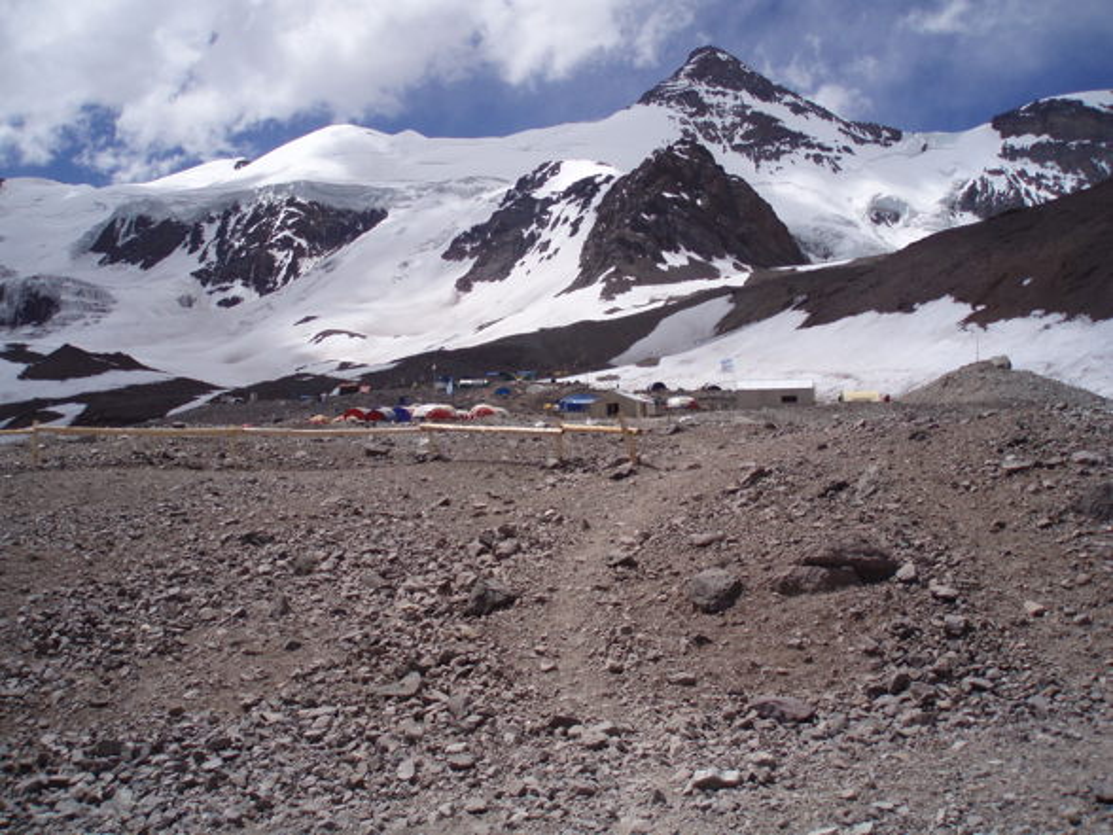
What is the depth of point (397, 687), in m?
6.77
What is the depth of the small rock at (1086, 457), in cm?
825.8
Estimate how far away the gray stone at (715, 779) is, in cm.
535.2
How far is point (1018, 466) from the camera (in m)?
8.45
